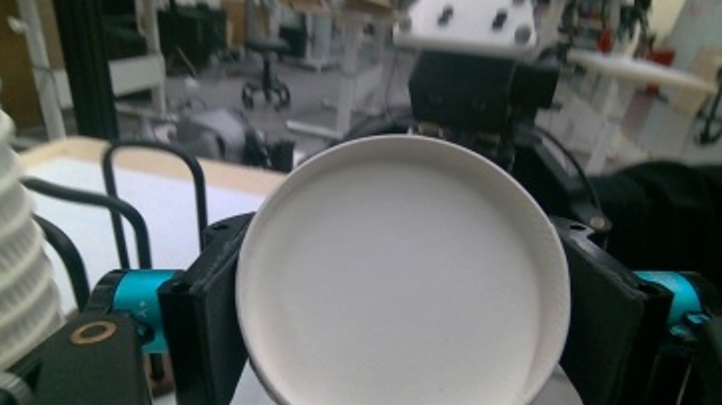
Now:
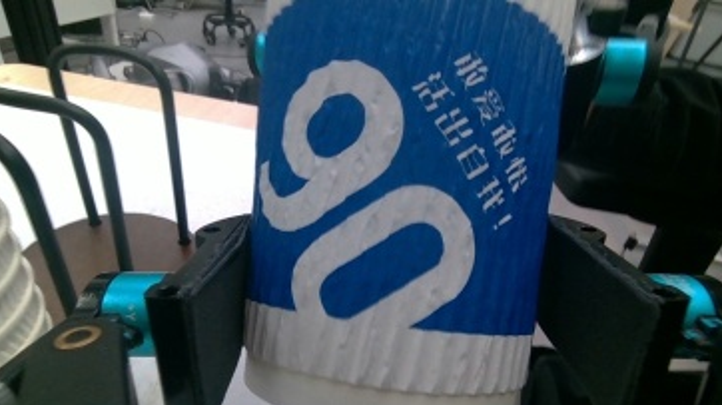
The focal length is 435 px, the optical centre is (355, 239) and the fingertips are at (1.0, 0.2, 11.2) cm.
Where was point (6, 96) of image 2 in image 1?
[66, 194]
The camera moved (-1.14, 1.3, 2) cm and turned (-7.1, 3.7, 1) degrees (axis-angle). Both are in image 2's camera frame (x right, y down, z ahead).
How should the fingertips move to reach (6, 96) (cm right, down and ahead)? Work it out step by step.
Same point in image 1: (66, 194)
Lens distortion: small
With the camera's turn undone = (66, 194) rotated by (7.1, -3.7, -1) degrees = (16, 141)
Shift in y = 141 − 96 = 45 px
Pixels from centre = 141 − 239 = -98 px
Depth = (focal length × move down − pixels from centre × move ahead) / shift = (435 × 1.3 − (-98) × 2) / 45 = (565.5 − (-196)) / 45 = 761.5 / 45 = 16.9 cm
Right of the camera = (x − centre x) × depth / focal length = (6 − 355) × 16.9 / 435 = -13.6 cm
Down from the camera = (y − centre y) × depth / focal length = (96 − 239) × 16.9 / 435 = -5.6 cm
Offset = (right, down, depth) − fingertips = (-13.6, -5.6, 16.9) − (1.0, 0.2, 11.2) = (-14.6, -5.8, 5.7) cm
Is that point where the fingertips would close? no
